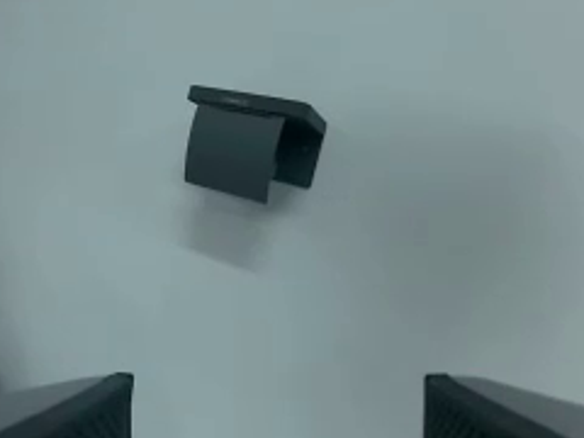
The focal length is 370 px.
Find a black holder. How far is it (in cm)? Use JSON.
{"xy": [254, 144], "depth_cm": 44.4}
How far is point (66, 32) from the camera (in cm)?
72.5
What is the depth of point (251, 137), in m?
0.445
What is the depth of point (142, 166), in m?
0.623
